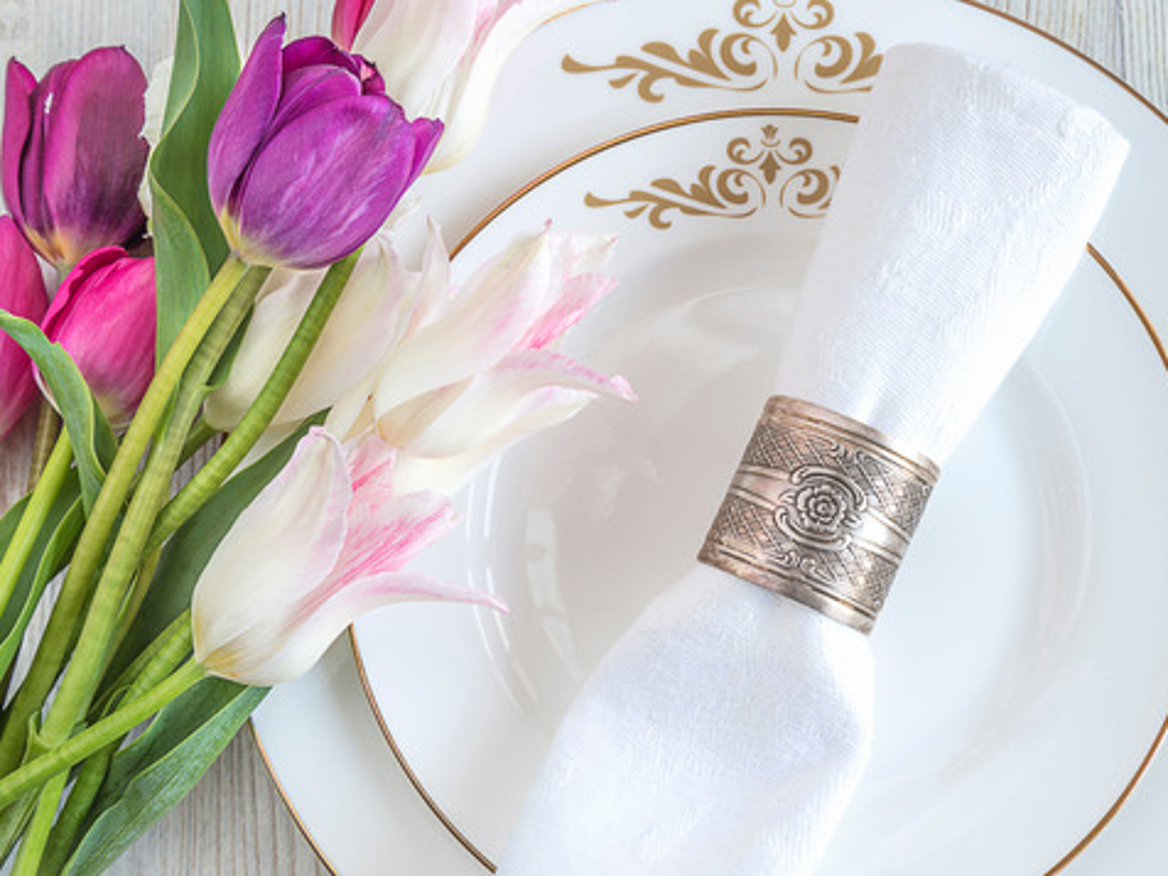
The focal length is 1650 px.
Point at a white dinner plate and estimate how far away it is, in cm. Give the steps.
Location: (953, 634)
Edges: (460, 266), (1159, 730)
Apparent size = √((1159 - 460)² + (730 - 266)²) = 839 px
True size ≈ 20.6 cm
Depth = focal length · true size / apparent size = 1650 · 20.6 / 839 = 40.5 cm
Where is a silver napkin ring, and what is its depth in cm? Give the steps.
Location: (820, 511)
Edges: (806, 604), (837, 413)
Apparent size = √((837 - 806)² + (604 - 413)²) = 193 px
True size ≈ 4.3 cm
Depth = focal length · true size / apparent size = 1650 · 4.3 / 193 = 36.8 cm
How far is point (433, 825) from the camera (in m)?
0.392
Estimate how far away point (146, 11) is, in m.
0.440
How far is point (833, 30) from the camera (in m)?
0.411
